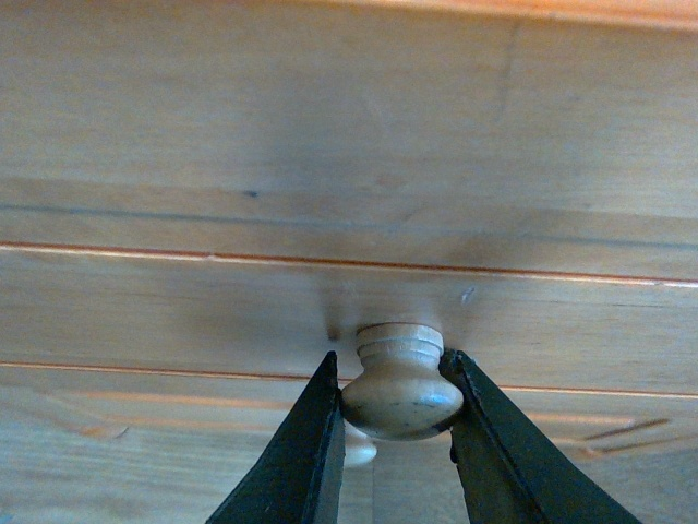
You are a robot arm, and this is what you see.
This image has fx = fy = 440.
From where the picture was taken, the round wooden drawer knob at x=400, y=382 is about 7.8 cm away.
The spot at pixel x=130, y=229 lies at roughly 6.1 cm from the camera.
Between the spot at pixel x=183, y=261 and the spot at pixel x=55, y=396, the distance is 12.3 cm.
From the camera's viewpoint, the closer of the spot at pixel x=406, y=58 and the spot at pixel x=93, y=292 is the spot at pixel x=406, y=58.
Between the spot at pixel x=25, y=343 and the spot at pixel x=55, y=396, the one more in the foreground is the spot at pixel x=25, y=343.
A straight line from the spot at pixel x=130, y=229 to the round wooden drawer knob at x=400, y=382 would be 5.1 cm long.
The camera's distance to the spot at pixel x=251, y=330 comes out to 8.8 cm.
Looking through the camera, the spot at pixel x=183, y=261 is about 6.5 cm away.
